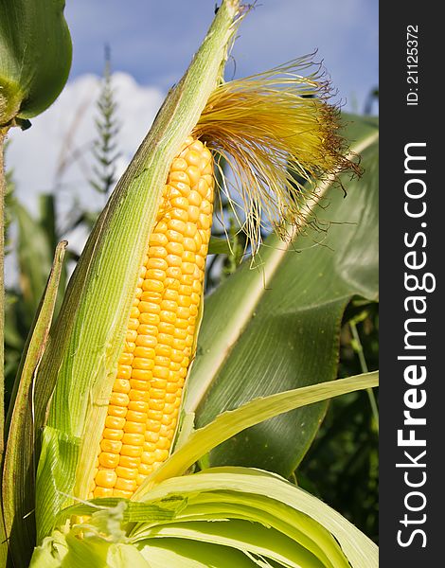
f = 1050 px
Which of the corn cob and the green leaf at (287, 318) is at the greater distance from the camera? The green leaf
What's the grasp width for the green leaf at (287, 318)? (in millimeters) Approximately 76 millimetres
